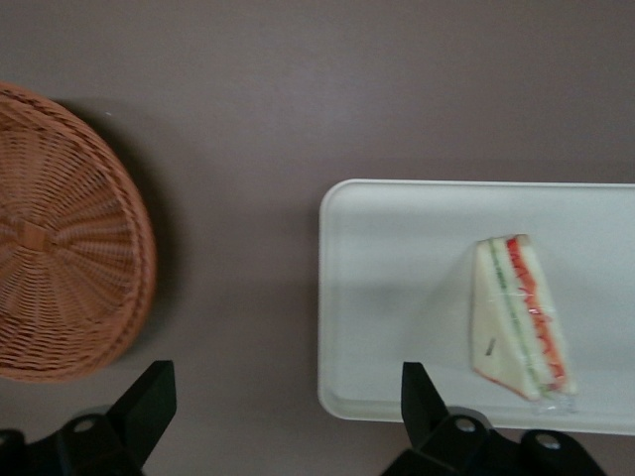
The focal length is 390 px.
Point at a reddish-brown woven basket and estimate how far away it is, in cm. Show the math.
Location: (77, 257)
Edge pixels: (77, 118), (77, 377)
Size in pixels = 377 - 118 = 259 px
Physical size ≈ 25.1 cm
Depth = focal length * physical size / size in pixels = 390 * 25.1 / 259 = 37.8 cm
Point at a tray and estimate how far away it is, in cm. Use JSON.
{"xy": [398, 238], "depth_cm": 37.9}
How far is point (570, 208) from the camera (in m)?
0.359
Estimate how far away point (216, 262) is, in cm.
40.1
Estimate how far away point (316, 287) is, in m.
0.399
